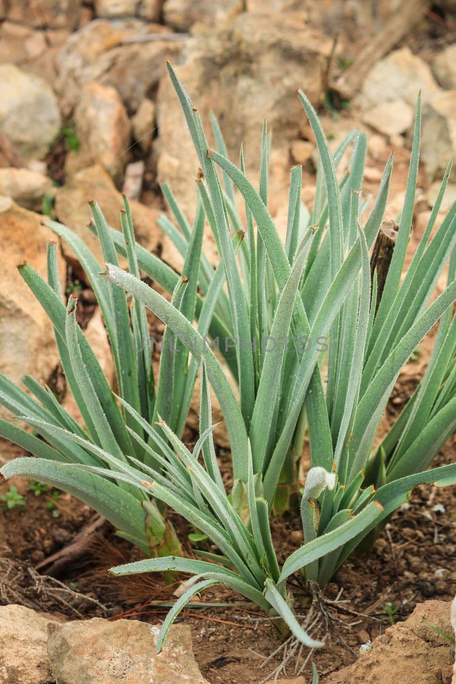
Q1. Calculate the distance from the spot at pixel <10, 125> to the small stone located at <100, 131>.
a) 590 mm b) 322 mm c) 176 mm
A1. c

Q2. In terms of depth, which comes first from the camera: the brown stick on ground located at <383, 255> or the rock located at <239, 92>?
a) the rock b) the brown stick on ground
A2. b

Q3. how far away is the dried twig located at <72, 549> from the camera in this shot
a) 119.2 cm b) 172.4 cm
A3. a

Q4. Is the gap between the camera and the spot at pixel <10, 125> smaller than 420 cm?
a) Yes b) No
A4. a

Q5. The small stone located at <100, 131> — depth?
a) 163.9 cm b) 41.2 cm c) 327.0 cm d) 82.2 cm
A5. a

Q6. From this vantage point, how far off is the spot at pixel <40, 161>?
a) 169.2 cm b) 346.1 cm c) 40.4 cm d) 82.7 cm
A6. a

